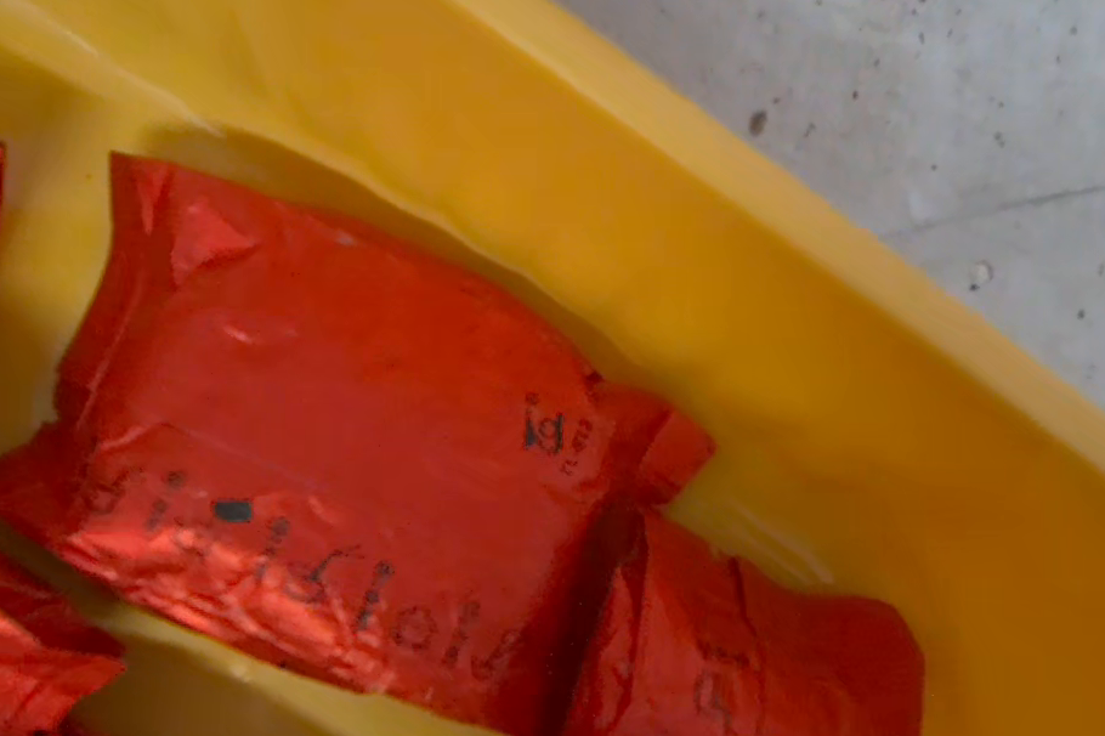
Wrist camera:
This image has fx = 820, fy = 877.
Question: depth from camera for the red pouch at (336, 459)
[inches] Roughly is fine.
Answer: Approx. 4 inches

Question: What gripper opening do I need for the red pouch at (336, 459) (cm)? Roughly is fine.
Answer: Approx. 8 centimeters

